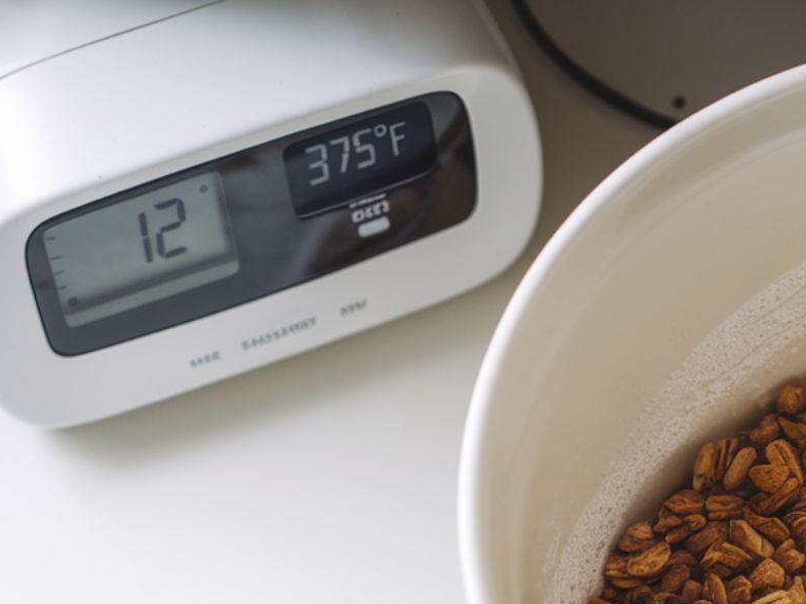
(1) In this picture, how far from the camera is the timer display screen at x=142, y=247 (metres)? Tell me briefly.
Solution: From the viewpoint of this photo, the timer display screen at x=142, y=247 is 0.401 m away.
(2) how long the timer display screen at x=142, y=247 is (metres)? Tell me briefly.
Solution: Measured along its longest side, the timer display screen at x=142, y=247 is about 0.034 m.
